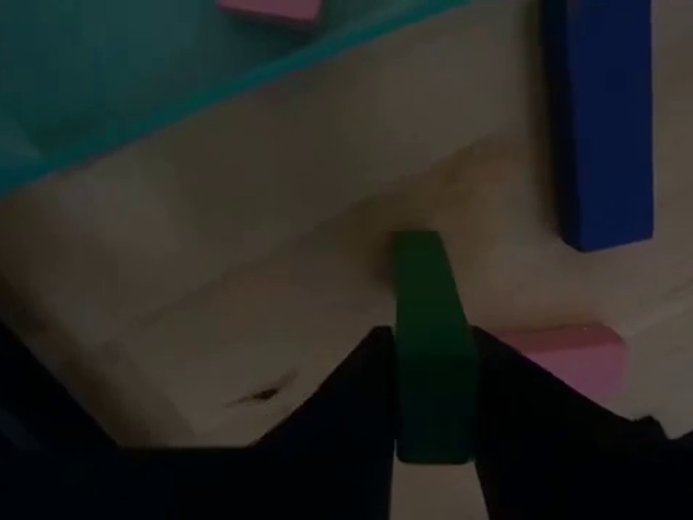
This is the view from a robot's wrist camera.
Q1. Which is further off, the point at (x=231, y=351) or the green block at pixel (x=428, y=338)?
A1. point at (x=231, y=351)

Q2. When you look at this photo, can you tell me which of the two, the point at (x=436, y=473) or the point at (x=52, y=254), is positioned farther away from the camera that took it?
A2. point at (x=436, y=473)

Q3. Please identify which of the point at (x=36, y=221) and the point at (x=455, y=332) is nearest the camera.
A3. point at (x=455, y=332)

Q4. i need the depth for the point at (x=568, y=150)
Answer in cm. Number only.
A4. 13.0

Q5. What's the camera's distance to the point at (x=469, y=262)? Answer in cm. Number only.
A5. 15.1

